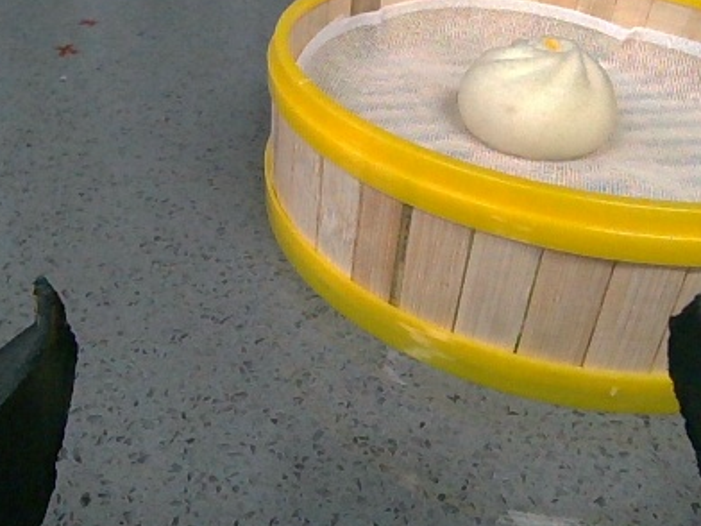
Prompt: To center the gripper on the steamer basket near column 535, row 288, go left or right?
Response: Right

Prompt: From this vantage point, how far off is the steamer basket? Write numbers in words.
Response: Eighteen centimetres

